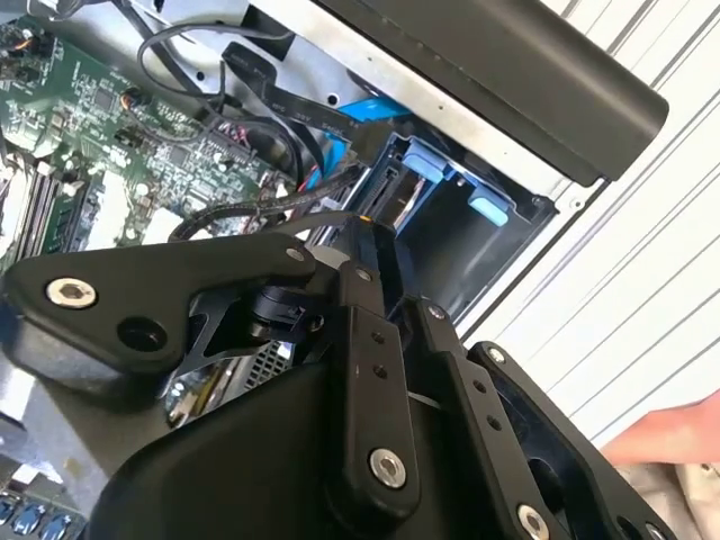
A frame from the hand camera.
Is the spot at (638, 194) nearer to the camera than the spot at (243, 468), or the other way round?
The spot at (243, 468).
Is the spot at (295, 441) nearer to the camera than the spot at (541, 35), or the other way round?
The spot at (295, 441).
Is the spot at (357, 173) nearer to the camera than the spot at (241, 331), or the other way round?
The spot at (241, 331).
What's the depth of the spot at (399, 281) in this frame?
0.140 m.
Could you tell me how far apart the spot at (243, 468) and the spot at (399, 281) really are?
0.086 m.
